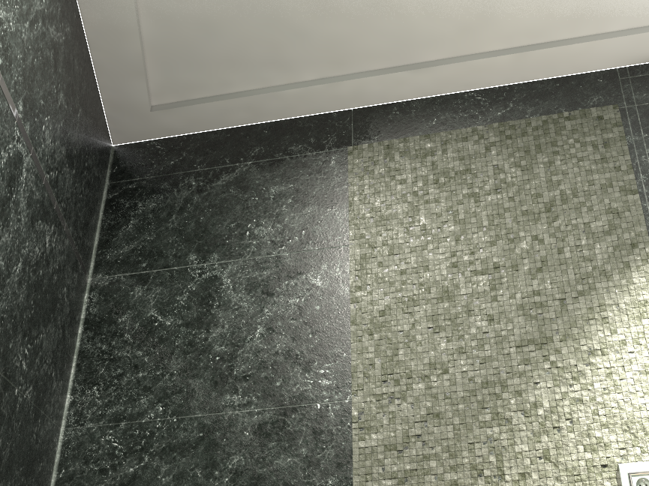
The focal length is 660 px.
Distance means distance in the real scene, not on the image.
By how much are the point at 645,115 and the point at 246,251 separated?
1560mm

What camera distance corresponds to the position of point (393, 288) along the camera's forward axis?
228 cm

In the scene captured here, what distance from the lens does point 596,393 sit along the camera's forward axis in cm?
190

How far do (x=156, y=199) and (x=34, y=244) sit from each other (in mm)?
814

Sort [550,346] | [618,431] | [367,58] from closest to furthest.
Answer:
[618,431] < [550,346] < [367,58]

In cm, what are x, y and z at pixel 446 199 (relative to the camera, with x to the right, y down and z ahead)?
(44, -16, 236)

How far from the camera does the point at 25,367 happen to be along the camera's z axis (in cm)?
201

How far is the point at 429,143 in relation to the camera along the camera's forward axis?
248 centimetres

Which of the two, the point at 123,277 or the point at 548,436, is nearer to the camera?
the point at 548,436

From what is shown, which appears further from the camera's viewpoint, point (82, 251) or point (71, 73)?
point (82, 251)

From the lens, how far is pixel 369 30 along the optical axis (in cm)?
232

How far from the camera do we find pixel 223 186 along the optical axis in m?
2.71

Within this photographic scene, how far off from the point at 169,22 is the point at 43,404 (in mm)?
1297

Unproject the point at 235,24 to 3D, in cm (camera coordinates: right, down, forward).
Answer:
(-29, -75, 234)

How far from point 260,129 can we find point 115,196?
64 cm

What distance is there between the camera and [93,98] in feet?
8.43

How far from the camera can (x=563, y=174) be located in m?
2.25

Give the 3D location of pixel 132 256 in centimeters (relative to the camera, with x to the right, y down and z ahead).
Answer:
(-72, 5, 270)

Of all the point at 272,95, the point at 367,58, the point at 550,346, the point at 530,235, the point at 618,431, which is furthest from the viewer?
the point at 272,95

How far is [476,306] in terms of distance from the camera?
215 cm

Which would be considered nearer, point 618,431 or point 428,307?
point 618,431

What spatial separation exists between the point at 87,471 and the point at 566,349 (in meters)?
1.64

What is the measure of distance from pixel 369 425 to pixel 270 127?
50.8 inches
